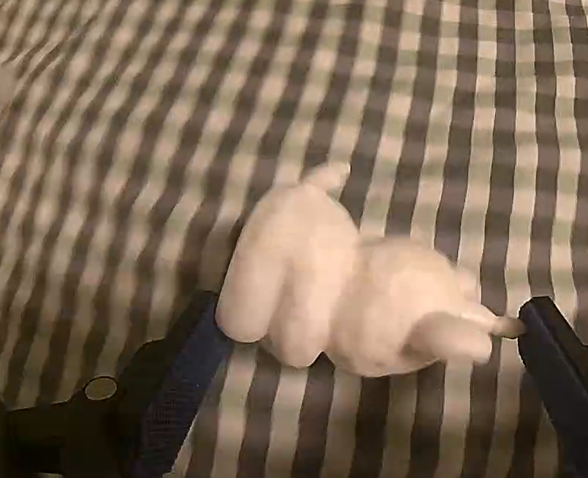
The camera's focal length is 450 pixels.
Operator: How far does the point at (303, 125) lie from the point of view of this shot? Reply in plain English.
Robot: Somewhere near 7.5 inches.
Operator: Is the point at (310, 429) further away from the camera than the point at (247, 83)?
Robot: no
Operator: What distance separates the point at (282, 301) from the camera? Reply in plain English.
Robot: 4.9 inches from the camera.
Operator: The point at (310, 429) from the point at (205, 441), distance? Reply in plain English.
Robot: Looks like 1.5 inches.
Operator: Please report the distance between the lens and the point at (205, 441). Reply in plain English.
Robot: Roughly 6.0 inches from the viewpoint.
Operator: Range to the point at (463, 28)? Reply in plain English.
Robot: It's about 7.6 inches away.
